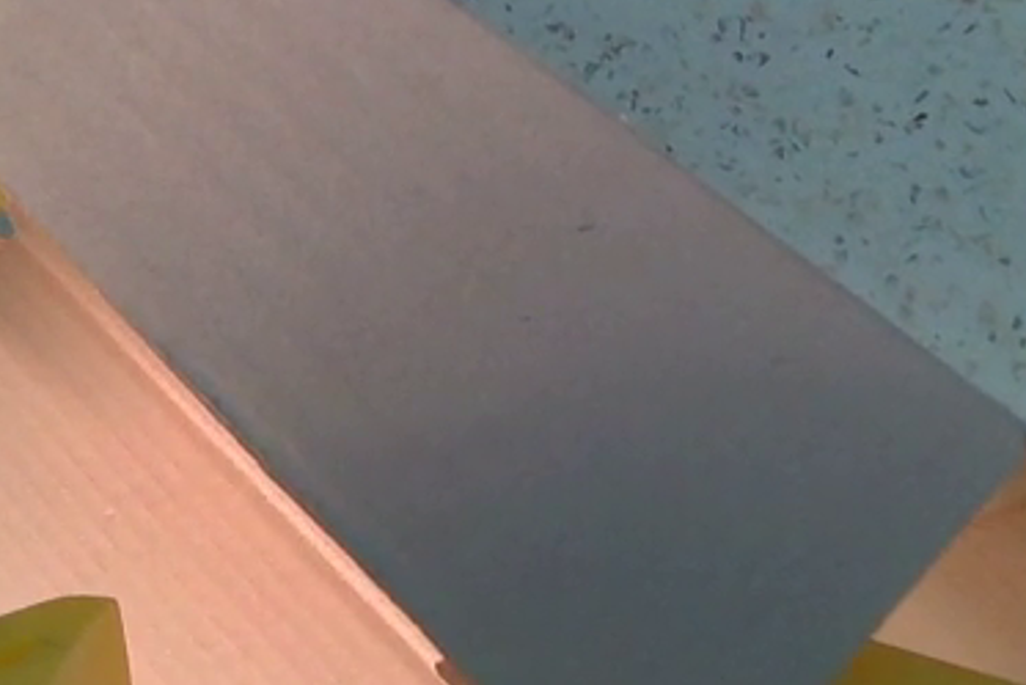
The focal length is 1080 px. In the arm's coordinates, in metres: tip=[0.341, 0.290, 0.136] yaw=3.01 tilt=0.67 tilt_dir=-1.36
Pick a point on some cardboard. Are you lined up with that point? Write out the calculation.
Cardboard: pixel (634, 460)
Spot straight below the gripper: (552, 528)
Gap right in the picture ≈ 0.022 m
Gap up in the picture ≈ 0.016 m
Picture right, in the arm's axes = (cos(yaw), sin(yaw)) = (cos(3.01), sin(3.01)) = (-0.991, 0.131)
Picture up, in the arm's axes = (-sin(yaw), cos(yaw)) = (-0.131, -0.991)
Move = gap right × picture right + gap up × picture up = 0.022 × (-0.991, 0.131) + 0.016 × (-0.131, -0.991) = (-0.024, -0.013) m
Goal = tip + move = (0.341, 0.290) + (-0.024, -0.013) = (0.317, 0.277) m
Length of the move = √((-0.024)² + (-0.013)²) = 0.027 m
Lined up (within 0.02 m)? 0.027 ≥ 0.02, so no
